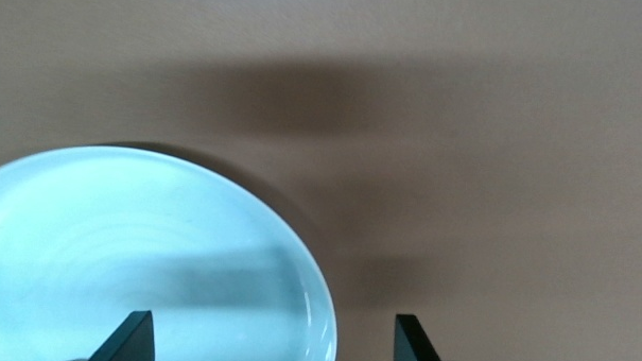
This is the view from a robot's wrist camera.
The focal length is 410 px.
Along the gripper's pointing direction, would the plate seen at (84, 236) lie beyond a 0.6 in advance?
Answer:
yes
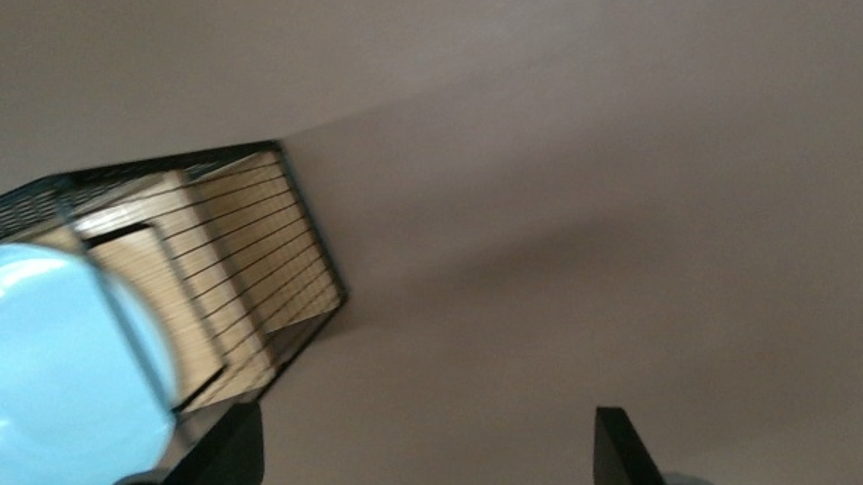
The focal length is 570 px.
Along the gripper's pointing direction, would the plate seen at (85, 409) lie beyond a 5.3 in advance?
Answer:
yes
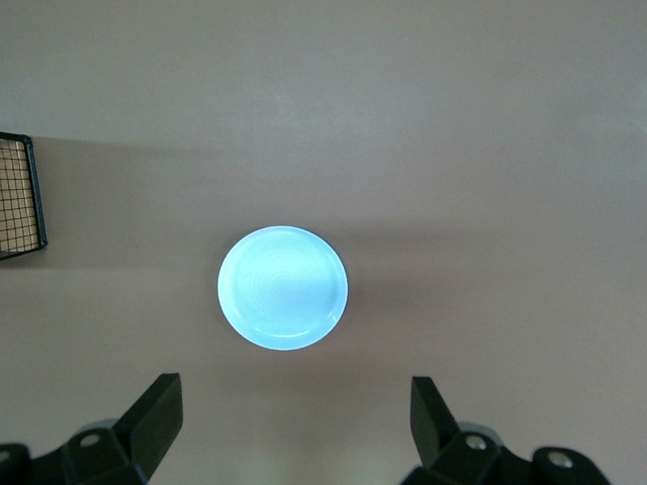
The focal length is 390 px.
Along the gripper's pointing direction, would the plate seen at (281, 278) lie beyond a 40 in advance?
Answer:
no
